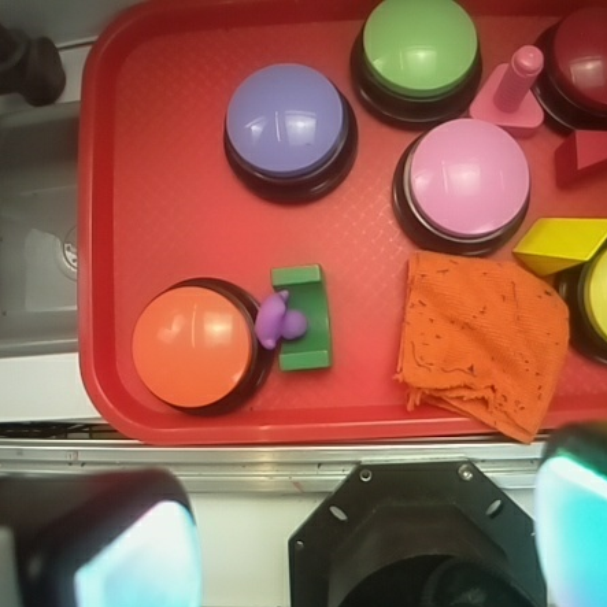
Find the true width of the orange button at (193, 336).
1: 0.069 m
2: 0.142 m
1: 0.069 m
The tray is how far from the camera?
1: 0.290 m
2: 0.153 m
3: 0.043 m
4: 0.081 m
1: 0.290 m
